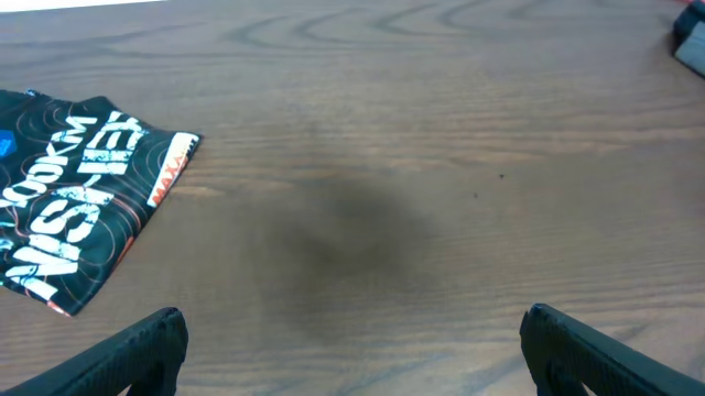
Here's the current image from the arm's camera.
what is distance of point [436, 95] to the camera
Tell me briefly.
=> Looking through the camera, point [436, 95] is about 43.2 centimetres away.
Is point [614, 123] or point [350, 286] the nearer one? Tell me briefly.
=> Comparing point [614, 123] with point [350, 286], the nearer to the camera is point [350, 286].
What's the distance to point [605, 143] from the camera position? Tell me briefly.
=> Point [605, 143] appears at a camera distance of 39.7 centimetres.
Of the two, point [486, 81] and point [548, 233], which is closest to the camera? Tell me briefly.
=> From the camera's viewpoint, the closer of point [486, 81] and point [548, 233] is point [548, 233].
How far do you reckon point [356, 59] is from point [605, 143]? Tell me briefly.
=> The straight-line distance between point [356, 59] and point [605, 143] is 31.0 centimetres.
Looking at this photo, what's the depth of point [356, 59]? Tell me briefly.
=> In this image, the depth of point [356, 59] is roughly 46.2 centimetres.
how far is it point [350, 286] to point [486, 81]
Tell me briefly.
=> In the real scene, point [350, 286] and point [486, 81] are separated by 30.5 centimetres, point to point.
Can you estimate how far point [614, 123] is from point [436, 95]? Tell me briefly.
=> Point [436, 95] and point [614, 123] are 20.6 centimetres apart.
